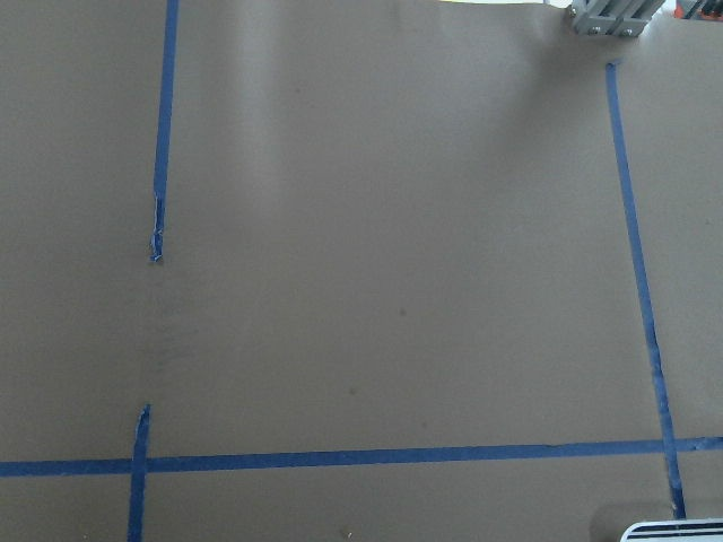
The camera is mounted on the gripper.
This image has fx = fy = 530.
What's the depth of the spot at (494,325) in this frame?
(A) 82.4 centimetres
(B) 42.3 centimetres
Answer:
(B)
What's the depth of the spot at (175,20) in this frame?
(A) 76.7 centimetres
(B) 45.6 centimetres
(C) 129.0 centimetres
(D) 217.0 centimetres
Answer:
(B)
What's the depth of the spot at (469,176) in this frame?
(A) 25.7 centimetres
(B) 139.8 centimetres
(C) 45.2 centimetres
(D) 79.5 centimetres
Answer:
(C)
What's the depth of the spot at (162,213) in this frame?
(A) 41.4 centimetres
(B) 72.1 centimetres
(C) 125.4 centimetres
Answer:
(A)
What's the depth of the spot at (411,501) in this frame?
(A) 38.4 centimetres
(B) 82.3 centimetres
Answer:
(A)
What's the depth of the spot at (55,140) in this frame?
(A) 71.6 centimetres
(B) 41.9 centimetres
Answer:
(B)
